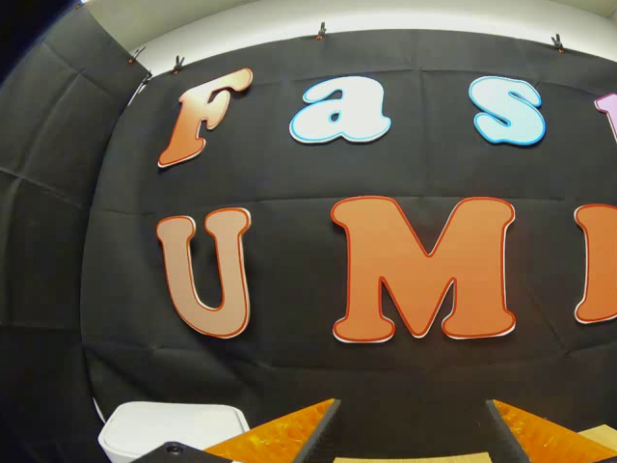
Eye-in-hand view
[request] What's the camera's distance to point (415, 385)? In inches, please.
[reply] 22.0
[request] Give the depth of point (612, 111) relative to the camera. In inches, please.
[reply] 19.9
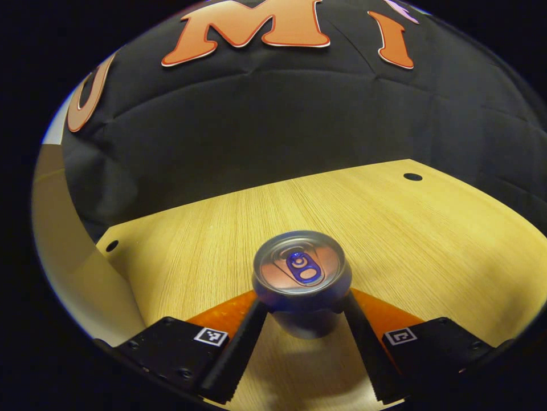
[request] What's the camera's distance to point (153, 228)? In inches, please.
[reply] 16.7
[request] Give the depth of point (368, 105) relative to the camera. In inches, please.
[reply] 14.9
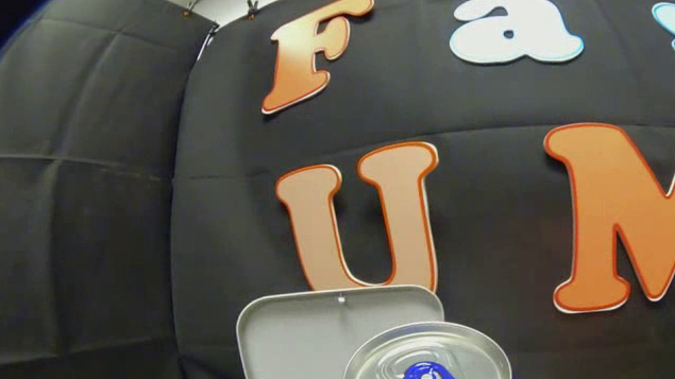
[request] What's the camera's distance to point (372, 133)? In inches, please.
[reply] 25.8
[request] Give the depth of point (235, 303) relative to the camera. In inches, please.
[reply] 27.7
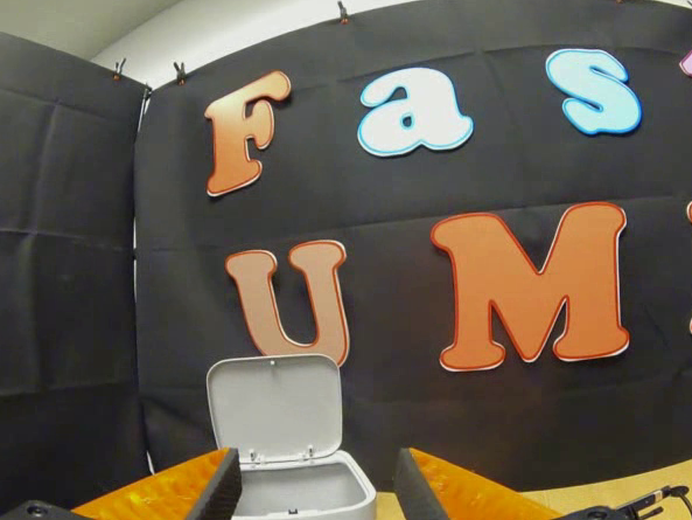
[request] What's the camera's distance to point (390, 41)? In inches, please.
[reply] 33.6
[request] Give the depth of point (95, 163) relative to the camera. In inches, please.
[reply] 37.4
